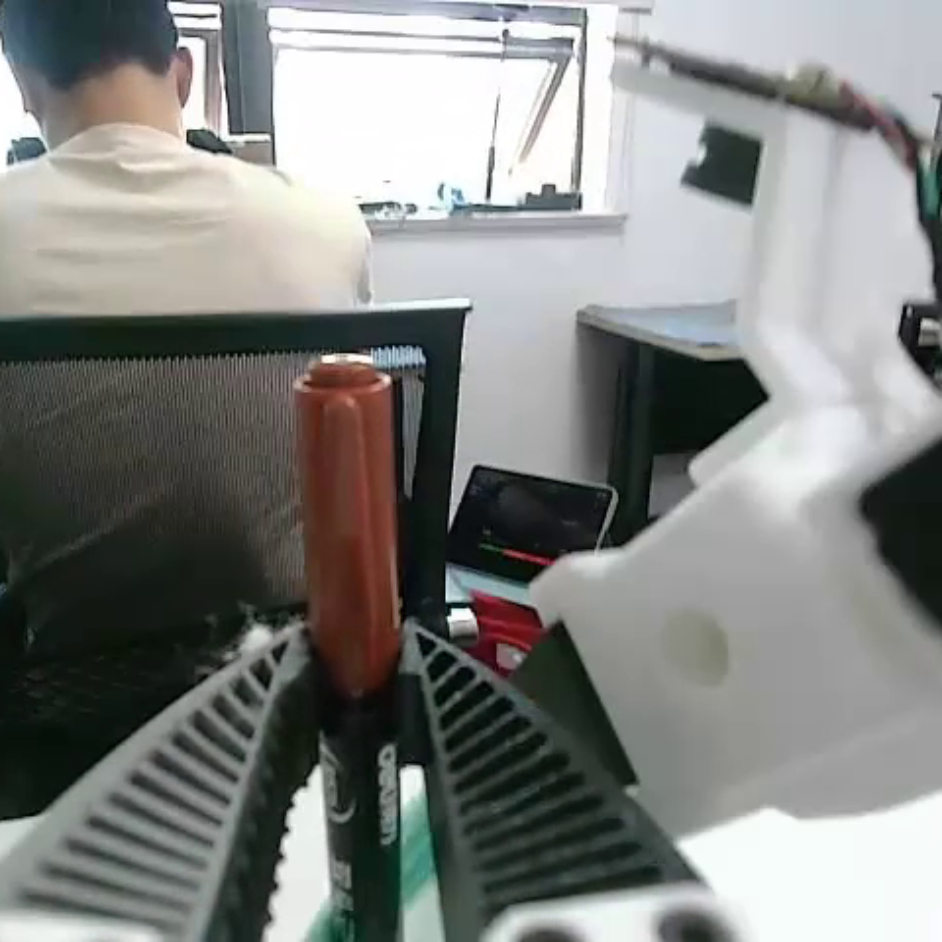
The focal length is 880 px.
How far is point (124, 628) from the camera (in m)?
0.77
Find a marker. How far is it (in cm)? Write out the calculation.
Position in the image: (354, 813)
Edges: (315, 650), (399, 647)
Span in pixels = √((399 − 315)² + (650 − 647)²) = 84 px
Real span ≈ 1.2 cm
Depth = focal length × real span ÷ span in pixels = 880 × 1.2 ÷ 84 = 12.6 cm
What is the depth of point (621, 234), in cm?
230.6
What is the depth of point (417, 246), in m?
2.20
